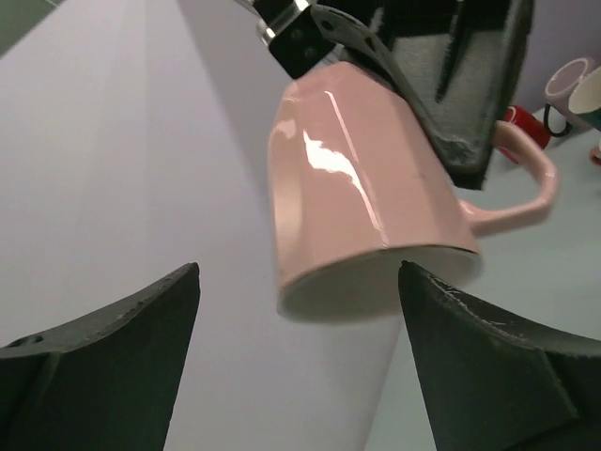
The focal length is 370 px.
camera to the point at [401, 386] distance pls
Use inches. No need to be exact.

Approximately 28 in.

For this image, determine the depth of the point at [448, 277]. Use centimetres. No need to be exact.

Maybe 16 cm.

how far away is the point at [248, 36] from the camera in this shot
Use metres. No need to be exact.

0.84 m from the camera.

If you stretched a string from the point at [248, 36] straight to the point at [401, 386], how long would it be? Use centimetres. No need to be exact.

Around 82 cm.

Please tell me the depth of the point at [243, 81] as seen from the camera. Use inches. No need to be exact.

Its depth is about 32 in.

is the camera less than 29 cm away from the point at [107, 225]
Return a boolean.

false

